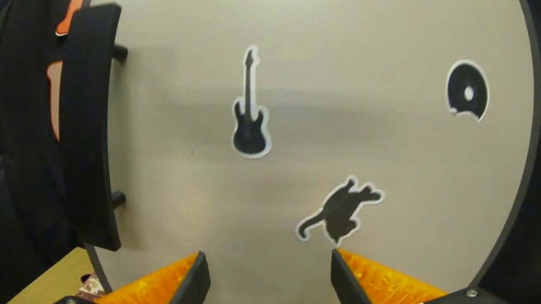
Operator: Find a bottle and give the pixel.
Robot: I can't see the bottle here.
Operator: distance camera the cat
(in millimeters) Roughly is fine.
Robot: 145 mm.
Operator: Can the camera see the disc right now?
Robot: Yes.
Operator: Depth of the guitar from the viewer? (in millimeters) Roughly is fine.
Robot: 133 mm.
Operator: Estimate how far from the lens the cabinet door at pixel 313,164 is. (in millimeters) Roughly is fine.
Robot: 139 mm.
